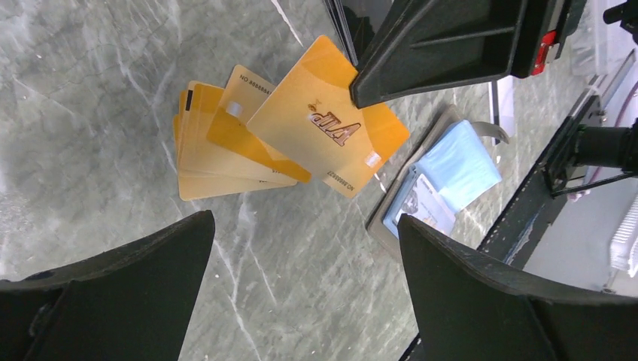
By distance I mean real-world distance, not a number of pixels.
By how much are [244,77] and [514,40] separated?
0.155 metres

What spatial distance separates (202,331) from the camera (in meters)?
0.231

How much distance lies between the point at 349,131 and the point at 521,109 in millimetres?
372

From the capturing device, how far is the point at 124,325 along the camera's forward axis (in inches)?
3.23

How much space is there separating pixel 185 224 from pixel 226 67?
13.0 centimetres

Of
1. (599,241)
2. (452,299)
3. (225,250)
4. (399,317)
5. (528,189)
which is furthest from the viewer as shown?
(599,241)

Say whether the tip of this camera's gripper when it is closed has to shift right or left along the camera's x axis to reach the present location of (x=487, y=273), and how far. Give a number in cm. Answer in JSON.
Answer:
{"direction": "right", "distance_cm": 4.8}

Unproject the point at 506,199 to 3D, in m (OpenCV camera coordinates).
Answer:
(0.260, 0.024, 0.445)

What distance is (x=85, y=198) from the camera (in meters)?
0.181

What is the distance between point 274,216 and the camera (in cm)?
24.9

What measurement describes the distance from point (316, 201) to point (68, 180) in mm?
165

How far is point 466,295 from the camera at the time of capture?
0.082 m

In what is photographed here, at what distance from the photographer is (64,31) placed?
16.5 cm

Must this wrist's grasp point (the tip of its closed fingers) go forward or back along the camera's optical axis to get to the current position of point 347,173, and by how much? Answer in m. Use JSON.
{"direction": "forward", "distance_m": 0.039}

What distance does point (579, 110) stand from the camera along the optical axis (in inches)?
20.69

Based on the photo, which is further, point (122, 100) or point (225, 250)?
point (225, 250)

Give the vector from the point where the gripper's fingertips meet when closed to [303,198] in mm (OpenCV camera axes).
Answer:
(-6, -5, 112)

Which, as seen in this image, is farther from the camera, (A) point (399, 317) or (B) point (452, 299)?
(A) point (399, 317)

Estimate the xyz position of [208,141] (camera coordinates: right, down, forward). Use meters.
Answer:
(-0.070, -0.026, 0.207)

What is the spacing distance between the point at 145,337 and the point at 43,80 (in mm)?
150

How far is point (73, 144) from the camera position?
17.4cm

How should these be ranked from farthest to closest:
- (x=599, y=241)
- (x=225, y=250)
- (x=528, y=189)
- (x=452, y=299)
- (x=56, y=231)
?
(x=599, y=241) → (x=528, y=189) → (x=225, y=250) → (x=56, y=231) → (x=452, y=299)

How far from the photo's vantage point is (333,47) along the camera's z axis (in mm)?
143

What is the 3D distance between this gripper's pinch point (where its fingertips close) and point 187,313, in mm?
60

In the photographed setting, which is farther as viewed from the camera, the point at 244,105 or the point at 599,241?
the point at 599,241

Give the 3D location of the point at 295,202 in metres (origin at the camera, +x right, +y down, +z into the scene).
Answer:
(-0.018, 0.016, 0.258)

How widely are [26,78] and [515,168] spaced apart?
0.508 m
